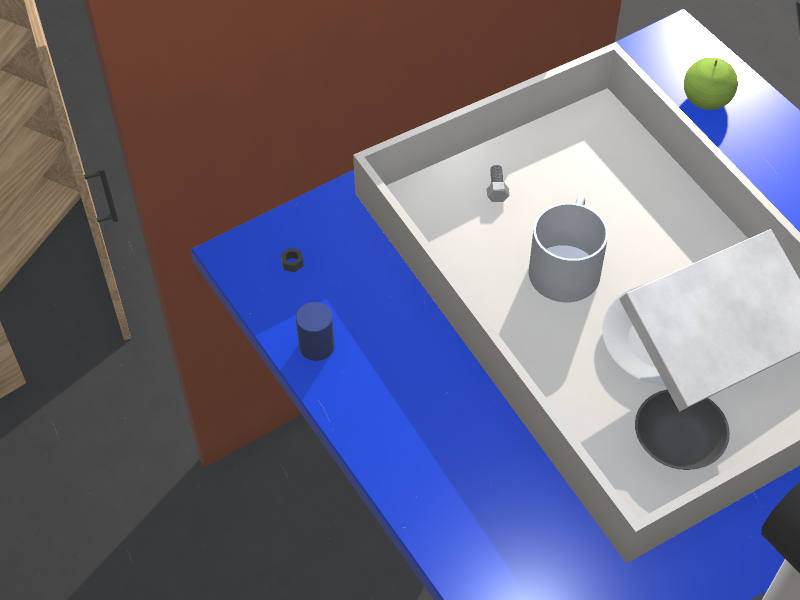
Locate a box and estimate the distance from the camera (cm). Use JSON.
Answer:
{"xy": [719, 318], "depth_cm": 155.1}

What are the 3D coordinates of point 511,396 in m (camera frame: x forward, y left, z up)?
(1.555, -0.127, -0.110)

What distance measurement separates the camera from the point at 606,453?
1529 mm

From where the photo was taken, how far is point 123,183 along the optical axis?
9.112 feet

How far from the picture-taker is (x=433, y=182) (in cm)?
176.8

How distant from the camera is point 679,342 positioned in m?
1.529

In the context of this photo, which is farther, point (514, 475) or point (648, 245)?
point (648, 245)

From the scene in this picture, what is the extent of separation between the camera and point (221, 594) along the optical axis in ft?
7.373

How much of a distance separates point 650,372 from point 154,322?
124.8 cm

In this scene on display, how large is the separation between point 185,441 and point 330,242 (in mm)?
830

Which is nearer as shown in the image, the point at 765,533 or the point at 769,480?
the point at 765,533

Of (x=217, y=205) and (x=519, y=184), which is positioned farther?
(x=217, y=205)

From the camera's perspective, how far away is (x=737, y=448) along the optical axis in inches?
60.32

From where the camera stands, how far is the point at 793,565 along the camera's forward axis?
3.322 feet

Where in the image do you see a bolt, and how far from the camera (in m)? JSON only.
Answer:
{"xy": [497, 185], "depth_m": 1.731}

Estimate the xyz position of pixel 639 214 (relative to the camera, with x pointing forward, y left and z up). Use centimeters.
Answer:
(173.4, -30.5, 10.9)

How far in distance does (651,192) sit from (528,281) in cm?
21.9

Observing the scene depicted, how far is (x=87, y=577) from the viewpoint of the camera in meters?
2.267

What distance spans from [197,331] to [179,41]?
573 mm
